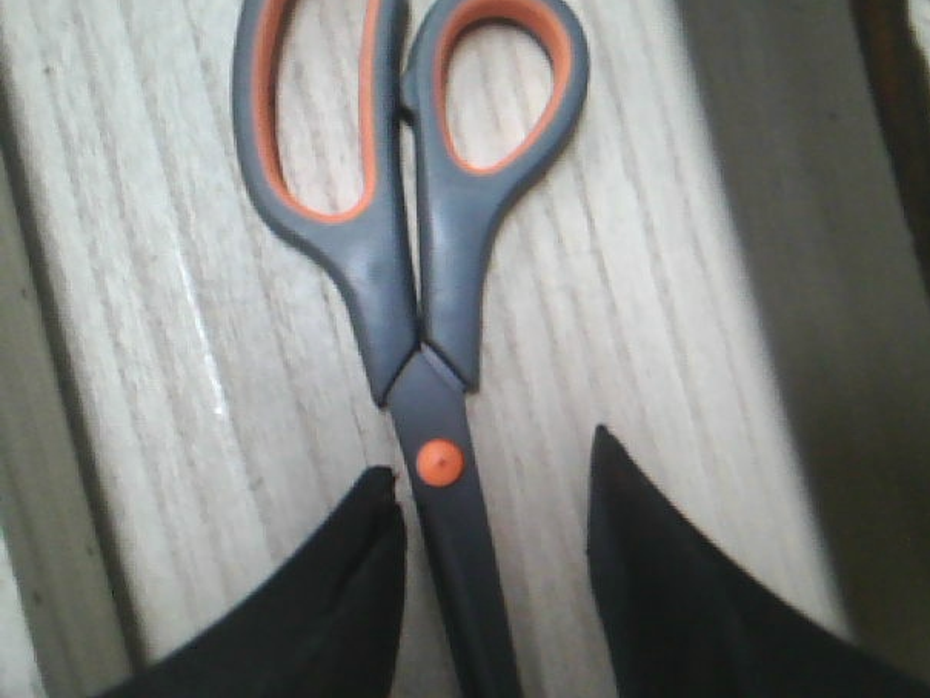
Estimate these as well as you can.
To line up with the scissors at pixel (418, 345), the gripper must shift left.
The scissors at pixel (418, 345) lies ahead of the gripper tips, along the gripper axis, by 5 cm.
